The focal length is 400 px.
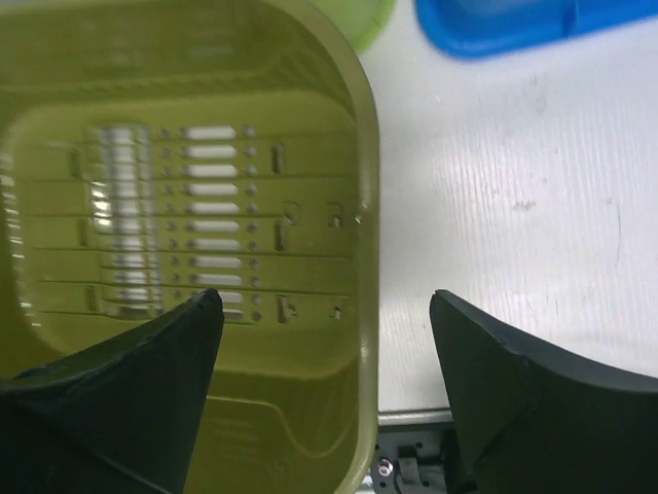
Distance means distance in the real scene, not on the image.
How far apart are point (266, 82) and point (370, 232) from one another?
188mm

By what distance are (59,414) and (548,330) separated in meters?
0.35

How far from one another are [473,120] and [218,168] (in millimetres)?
209

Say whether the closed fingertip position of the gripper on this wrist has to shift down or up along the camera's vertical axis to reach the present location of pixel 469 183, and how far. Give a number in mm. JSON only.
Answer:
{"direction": "up", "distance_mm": 70}

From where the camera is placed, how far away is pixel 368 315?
0.20 metres

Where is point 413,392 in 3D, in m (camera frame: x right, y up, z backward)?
(0.075, -0.128, -0.358)

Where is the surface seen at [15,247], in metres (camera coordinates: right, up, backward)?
(-0.309, 0.002, -0.389)

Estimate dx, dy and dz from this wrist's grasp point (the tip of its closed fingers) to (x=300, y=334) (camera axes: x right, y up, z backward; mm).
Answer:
(-24, -56, -197)

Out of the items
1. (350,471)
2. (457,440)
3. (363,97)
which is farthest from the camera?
(457,440)

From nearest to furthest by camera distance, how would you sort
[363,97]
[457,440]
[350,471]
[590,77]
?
1. [363,97]
2. [350,471]
3. [590,77]
4. [457,440]

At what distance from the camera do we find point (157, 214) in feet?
1.17

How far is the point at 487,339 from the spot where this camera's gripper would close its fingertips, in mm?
66

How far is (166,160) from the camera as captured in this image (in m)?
0.34

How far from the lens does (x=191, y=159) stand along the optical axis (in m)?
0.34

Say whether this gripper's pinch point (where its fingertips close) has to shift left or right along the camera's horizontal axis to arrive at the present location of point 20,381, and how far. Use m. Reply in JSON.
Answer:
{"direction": "left", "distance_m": 0.052}

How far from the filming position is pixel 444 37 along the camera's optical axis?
11.66 inches

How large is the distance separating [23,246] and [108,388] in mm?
410

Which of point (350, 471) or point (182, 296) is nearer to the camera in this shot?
point (350, 471)

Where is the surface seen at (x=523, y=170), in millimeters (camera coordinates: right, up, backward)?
(150, 62, -308)

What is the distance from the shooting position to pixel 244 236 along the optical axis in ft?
1.12

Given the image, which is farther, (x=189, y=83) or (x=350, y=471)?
(x=189, y=83)

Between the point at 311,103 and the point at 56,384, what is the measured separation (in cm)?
28.5

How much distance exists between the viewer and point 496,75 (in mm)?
301

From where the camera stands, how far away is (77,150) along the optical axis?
1.181ft

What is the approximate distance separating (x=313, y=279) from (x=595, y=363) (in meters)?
0.26

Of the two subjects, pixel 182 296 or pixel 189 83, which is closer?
pixel 189 83

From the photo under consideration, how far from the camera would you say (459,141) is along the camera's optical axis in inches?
12.35
